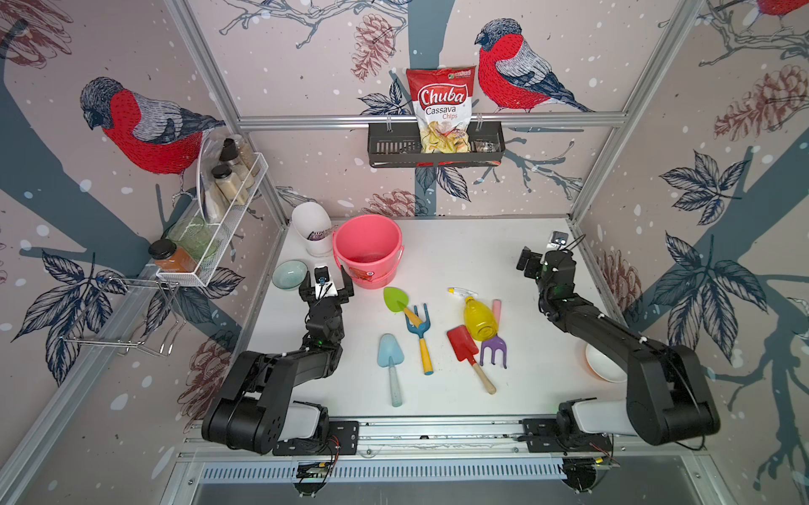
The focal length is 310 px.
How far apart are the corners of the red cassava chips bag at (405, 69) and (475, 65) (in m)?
0.183
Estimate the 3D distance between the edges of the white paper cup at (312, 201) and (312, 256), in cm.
19.9
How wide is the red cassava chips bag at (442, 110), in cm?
15.7
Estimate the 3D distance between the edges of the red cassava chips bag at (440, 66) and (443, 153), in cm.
21.9
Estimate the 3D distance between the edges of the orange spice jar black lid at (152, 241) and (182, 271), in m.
0.080
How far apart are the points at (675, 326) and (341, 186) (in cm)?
112.5
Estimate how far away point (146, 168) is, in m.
0.669
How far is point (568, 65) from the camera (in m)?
0.864
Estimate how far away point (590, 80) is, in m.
0.890
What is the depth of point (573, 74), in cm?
88.2
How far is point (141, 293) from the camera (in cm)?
60.0
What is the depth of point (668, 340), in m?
0.834
